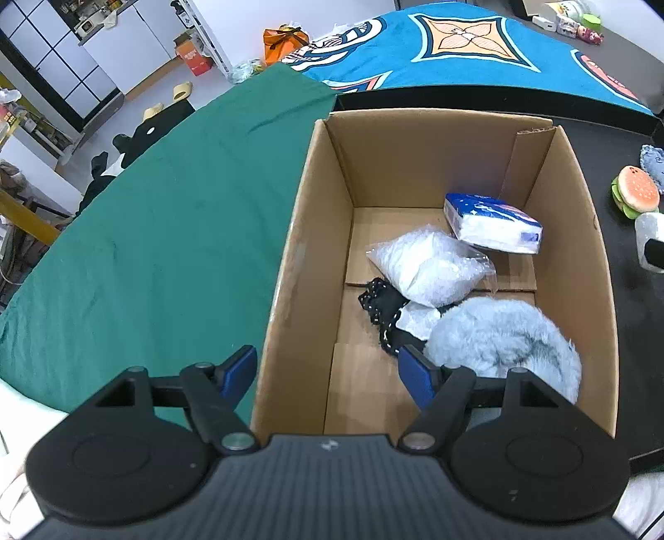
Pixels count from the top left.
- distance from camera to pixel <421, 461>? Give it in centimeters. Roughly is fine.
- 5 cm
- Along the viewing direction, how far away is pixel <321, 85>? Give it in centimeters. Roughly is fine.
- 36 cm
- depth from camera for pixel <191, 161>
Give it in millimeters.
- 373 mm
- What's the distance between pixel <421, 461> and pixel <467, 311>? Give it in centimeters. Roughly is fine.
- 10 cm
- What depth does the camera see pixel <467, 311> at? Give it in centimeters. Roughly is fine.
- 14 cm
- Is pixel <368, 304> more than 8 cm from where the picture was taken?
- yep
